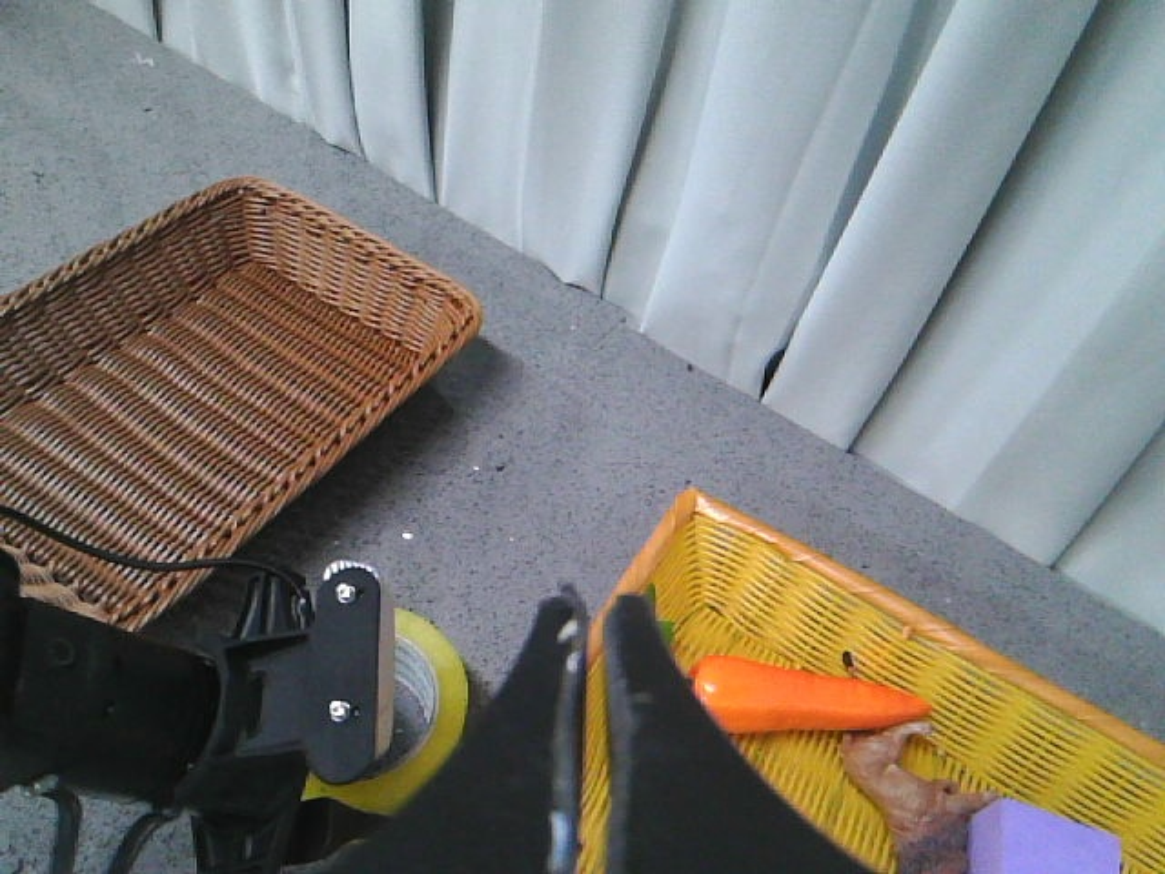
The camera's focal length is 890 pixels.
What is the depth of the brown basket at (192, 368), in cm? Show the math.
Actual span ≈ 27.9 cm
Edge pixels: (19, 509), (350, 224)
Apparent span = √((350 - 19)² + (509 - 224)²) = 437 px
Depth = focal length × actual span / apparent span = 890 × 27.9 / 437 = 56.8 cm
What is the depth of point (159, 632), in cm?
49.8
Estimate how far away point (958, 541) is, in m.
0.642
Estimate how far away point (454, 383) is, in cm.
66.0
